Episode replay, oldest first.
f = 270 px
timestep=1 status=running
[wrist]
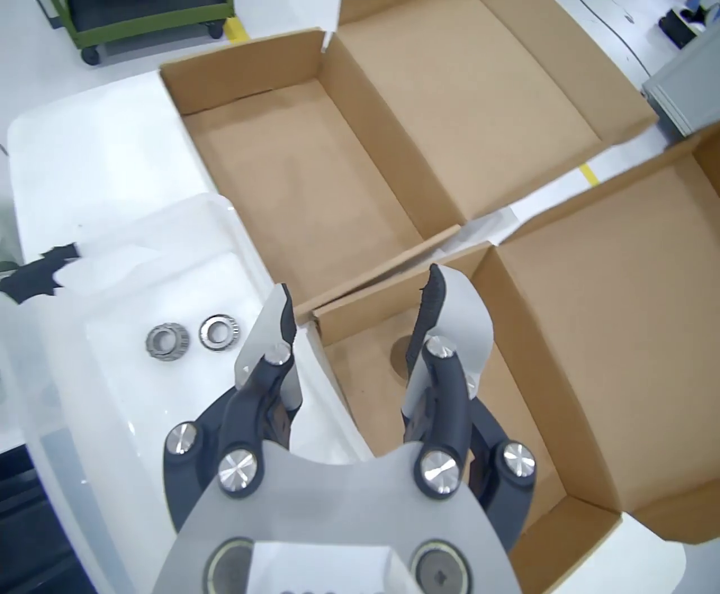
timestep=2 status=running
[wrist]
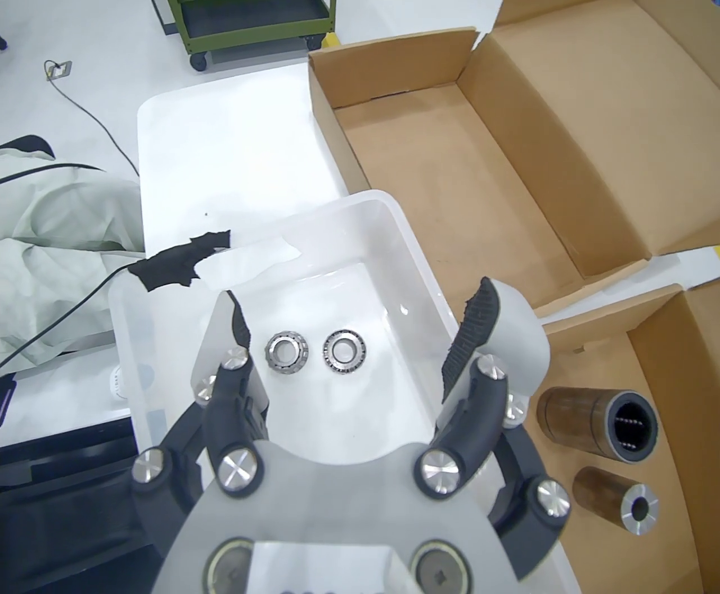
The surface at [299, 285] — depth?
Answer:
26.3 centimeters
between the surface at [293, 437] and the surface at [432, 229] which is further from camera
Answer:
the surface at [432, 229]
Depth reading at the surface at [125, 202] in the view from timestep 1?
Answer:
29.9 centimeters
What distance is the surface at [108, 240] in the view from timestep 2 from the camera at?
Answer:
45.6 centimeters
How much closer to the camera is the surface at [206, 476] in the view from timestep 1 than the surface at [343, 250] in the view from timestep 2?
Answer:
18.1 centimeters
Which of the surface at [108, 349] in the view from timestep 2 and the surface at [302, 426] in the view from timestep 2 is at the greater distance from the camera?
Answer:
the surface at [108, 349] in the view from timestep 2
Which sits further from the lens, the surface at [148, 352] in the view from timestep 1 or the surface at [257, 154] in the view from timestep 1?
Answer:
the surface at [257, 154] in the view from timestep 1
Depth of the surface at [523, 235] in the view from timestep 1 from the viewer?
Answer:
26.5 centimeters
